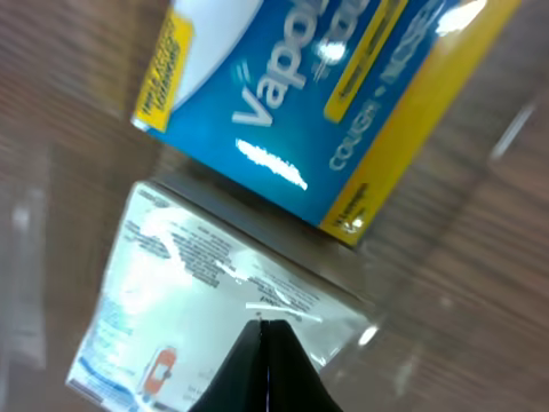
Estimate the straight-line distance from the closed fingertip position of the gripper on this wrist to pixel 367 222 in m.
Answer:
0.044

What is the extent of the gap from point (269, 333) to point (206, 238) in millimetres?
35

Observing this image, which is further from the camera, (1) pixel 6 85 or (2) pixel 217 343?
(1) pixel 6 85

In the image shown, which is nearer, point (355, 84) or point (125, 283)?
point (355, 84)

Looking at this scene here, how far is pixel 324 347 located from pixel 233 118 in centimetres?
7.4

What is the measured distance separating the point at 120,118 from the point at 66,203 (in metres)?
0.053

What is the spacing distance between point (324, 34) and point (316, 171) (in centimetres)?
3.4

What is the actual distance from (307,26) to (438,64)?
0.033 metres

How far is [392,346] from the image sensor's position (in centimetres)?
16.1

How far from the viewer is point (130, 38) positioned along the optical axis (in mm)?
136

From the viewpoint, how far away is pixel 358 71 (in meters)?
0.091

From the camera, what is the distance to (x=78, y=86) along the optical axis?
0.482ft

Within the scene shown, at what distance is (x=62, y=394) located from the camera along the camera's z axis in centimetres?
22.2

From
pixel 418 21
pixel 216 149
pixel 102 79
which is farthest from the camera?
pixel 102 79

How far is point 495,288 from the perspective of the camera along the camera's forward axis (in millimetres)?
143

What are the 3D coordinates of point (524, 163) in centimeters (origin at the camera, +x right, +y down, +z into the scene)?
(8.3, -1.4, 12.5)

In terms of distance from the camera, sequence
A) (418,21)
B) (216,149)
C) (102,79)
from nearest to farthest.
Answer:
(418,21) → (216,149) → (102,79)

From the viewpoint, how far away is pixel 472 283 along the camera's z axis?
144 millimetres

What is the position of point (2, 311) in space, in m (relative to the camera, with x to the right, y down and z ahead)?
(-0.156, 0.061, 0.206)

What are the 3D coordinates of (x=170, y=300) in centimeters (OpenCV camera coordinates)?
(-3.3, 3.0, 11.6)

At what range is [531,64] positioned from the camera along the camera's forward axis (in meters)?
0.115

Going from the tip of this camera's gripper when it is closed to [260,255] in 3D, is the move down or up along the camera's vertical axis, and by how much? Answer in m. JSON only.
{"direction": "up", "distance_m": 0.020}

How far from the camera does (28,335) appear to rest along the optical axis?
20.9 cm

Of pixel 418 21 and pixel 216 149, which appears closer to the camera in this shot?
pixel 418 21

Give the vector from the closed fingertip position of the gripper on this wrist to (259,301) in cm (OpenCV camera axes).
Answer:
(-0.1, -0.6, 1.7)

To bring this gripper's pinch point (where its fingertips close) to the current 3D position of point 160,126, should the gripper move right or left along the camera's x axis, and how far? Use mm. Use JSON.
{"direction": "left", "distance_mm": 30}
